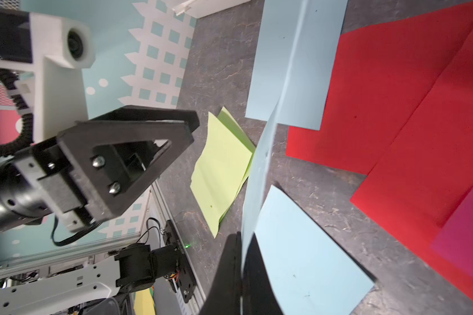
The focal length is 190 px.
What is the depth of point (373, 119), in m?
0.20
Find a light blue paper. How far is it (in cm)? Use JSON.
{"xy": [302, 110], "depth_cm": 26.6}
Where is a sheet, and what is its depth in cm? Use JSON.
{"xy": [392, 59], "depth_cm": 19.3}
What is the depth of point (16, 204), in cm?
15.7
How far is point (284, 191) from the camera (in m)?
0.28
